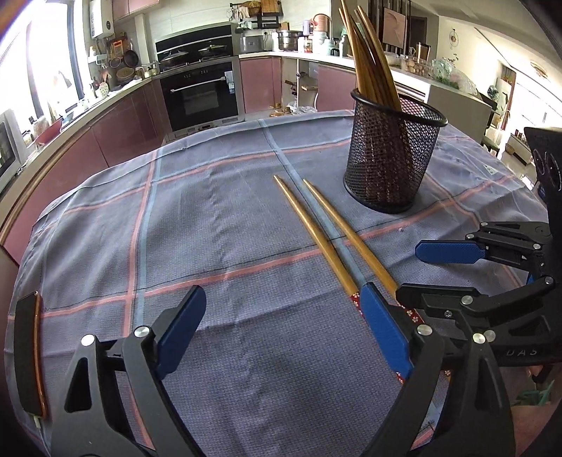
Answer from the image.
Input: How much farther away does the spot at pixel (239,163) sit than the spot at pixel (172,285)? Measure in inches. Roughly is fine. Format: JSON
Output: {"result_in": 4}
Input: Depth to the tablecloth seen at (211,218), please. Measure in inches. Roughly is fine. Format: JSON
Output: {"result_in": 7}
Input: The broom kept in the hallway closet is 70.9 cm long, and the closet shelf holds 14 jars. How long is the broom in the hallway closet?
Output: 70.9 cm
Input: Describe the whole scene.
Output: A table covered with a blue-grey checked cloth stands in a kitchen, with two thin wooden sticks lying on it and a black mesh cup holding more sticks. Black gripper fingers with blue pads reach in from the bottom and right edges. Behind the table are dark reddish cabinets, an oven, and a counter with various kitchen items.
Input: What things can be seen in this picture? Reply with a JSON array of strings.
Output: ["checked tablecloth", "wooden sticks", "black mesh cup", "black gripper fingers with blue pads", "oven", "kitchen cabinets", "counter", "window"]
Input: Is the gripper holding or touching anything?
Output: The lower gripper's fingers are open with nothing held between them, though the black and blue gripper on the right is at the ends of two wooden sticks and may be touching them.
